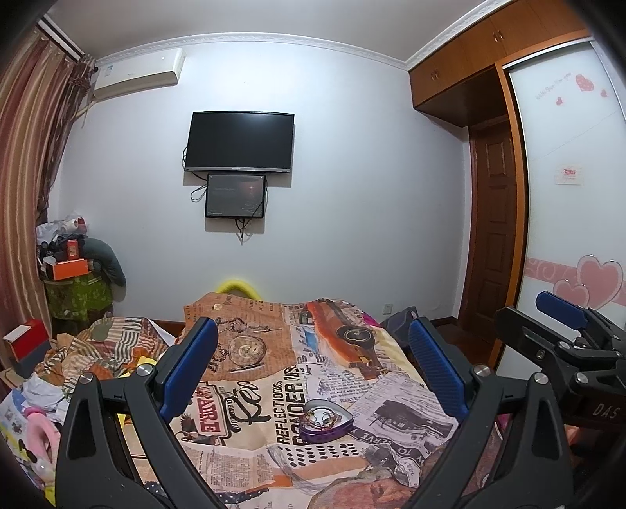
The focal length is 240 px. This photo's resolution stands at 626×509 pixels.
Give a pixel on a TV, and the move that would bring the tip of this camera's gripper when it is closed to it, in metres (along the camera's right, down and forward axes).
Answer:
(239,141), offset (-0.491, -0.764, 1.283)

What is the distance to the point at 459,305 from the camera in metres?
2.043

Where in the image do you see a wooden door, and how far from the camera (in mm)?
(493, 258), 1650 mm

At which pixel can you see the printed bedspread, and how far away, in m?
(250, 395), 0.470 m

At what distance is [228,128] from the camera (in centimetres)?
138.2

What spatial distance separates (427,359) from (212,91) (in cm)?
194.5

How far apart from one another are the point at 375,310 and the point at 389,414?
5.130 feet

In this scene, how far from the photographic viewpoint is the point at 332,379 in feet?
1.725

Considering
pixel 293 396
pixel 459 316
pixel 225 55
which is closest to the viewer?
pixel 293 396

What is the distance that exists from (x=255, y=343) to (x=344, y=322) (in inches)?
15.00

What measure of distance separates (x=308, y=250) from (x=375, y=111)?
4.106 feet

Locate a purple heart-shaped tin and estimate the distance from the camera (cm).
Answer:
(326, 421), 35.7 cm

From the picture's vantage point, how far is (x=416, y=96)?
1656mm

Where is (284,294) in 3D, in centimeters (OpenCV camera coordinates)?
(-21.2, 30.2, 169.8)

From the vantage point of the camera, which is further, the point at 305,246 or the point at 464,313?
the point at 464,313

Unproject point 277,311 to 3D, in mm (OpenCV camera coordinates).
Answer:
(-157, 257, 1029)

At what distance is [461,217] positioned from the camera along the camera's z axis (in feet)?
6.540

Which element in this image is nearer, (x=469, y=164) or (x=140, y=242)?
(x=140, y=242)

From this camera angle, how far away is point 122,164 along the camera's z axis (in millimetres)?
1272

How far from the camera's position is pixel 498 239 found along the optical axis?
159.2cm

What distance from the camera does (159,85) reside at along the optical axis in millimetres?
1241
